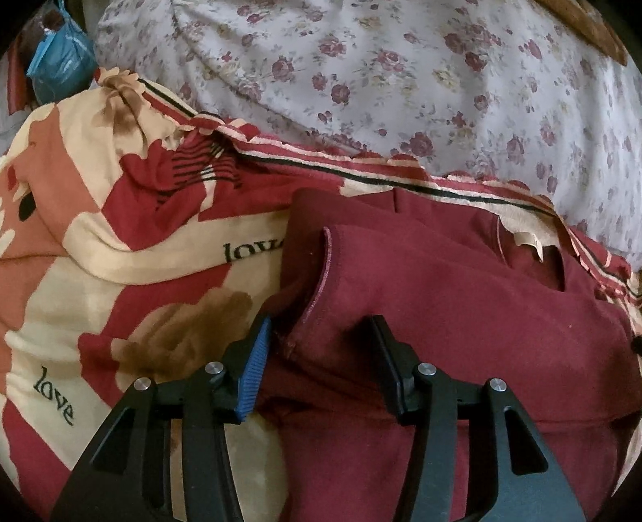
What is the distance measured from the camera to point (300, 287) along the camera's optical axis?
11.5cm

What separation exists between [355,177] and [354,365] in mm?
178

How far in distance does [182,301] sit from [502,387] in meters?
0.182

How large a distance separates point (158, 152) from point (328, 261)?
0.210 m

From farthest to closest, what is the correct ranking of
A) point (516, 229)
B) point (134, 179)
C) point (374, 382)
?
point (516, 229) > point (134, 179) > point (374, 382)

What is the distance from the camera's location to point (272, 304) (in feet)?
0.379

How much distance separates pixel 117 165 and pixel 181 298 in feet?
0.491

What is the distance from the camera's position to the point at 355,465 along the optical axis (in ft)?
0.272

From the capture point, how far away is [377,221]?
150 millimetres

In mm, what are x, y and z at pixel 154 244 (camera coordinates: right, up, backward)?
(-142, 14, -179)

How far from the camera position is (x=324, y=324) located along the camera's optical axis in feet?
0.329

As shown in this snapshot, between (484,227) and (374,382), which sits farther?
(484,227)

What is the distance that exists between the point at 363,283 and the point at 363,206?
6.4 centimetres

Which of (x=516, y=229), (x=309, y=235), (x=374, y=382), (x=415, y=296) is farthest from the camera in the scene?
(x=516, y=229)

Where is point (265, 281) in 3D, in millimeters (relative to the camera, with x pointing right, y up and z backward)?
(-35, -13, -153)

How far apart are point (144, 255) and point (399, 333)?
0.650 feet

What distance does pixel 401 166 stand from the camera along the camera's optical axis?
0.217m

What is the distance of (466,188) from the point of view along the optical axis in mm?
213

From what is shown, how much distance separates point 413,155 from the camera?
223 millimetres

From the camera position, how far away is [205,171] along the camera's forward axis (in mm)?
205

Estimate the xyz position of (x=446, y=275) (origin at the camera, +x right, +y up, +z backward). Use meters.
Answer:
(0.067, -0.008, -0.122)

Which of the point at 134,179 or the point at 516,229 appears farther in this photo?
the point at 516,229
